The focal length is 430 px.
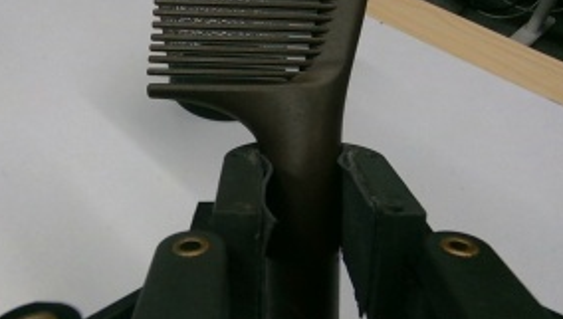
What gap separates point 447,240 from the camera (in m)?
0.072

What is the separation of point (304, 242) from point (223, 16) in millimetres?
53

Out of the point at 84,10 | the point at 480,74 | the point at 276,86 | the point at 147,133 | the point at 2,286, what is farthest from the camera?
the point at 84,10

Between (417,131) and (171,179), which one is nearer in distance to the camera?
(171,179)

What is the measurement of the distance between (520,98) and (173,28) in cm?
29.4

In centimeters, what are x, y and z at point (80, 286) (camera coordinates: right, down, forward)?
(-9.8, 6.2, 20.6)

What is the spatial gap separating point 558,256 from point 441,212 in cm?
6.2

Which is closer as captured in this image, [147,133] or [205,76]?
[205,76]

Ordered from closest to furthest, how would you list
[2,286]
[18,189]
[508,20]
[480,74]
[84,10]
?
[2,286] → [18,189] → [480,74] → [84,10] → [508,20]

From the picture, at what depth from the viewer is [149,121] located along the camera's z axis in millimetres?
280

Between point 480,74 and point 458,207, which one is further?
point 480,74

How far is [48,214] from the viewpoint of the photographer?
0.230 metres

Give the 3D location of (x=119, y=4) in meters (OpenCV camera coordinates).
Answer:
(-0.141, -0.135, 0.368)

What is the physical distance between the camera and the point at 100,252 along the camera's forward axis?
218 millimetres

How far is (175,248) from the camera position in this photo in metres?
0.069

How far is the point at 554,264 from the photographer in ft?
0.757

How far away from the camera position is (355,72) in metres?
0.325

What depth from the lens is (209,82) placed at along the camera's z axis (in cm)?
9.7

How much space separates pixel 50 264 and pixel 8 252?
0.079 feet

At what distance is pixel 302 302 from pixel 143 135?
0.676 ft

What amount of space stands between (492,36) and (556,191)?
196mm

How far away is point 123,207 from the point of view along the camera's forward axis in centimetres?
23.6

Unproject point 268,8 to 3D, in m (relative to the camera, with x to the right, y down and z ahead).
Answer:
(-0.003, -0.034, 0.097)
